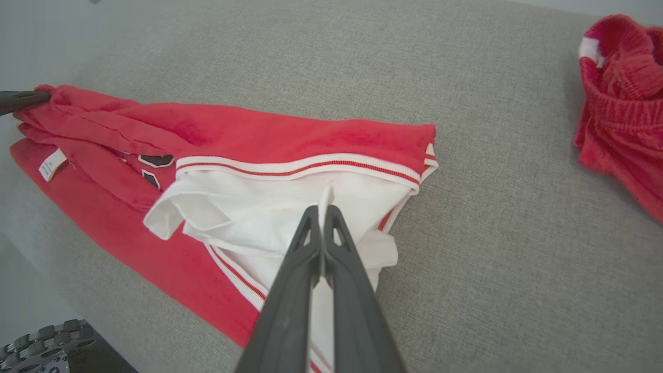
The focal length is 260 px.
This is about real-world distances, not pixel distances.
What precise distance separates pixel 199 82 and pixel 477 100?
0.263m

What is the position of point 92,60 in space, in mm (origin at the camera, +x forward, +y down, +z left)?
(336, -172, 328)

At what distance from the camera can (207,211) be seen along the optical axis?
149mm

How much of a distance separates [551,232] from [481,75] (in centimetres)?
13.5

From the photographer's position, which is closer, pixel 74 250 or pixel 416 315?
pixel 416 315

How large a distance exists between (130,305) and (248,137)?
6.57 inches

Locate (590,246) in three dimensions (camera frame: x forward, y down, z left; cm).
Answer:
(15.0, 3.8, -16.0)

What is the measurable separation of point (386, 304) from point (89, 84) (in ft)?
1.392

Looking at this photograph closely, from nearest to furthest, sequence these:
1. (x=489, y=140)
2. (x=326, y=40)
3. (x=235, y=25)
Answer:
(x=489, y=140) → (x=326, y=40) → (x=235, y=25)

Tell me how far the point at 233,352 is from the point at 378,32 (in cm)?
30.0

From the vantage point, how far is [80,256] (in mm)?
224

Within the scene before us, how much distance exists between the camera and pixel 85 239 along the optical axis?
0.741 ft

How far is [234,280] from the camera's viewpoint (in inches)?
6.50

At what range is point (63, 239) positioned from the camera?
234 millimetres

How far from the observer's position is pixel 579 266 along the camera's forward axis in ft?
0.482

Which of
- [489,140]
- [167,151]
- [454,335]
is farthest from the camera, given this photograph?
[167,151]

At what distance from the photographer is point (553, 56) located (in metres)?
0.213

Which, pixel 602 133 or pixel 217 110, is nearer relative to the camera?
pixel 602 133

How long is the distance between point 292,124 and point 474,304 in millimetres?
173

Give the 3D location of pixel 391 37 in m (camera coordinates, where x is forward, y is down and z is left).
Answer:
(0.246, -0.144, -0.060)

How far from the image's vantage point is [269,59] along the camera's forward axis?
0.256m

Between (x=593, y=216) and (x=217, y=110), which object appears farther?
(x=217, y=110)

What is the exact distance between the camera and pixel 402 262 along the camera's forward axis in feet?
0.541
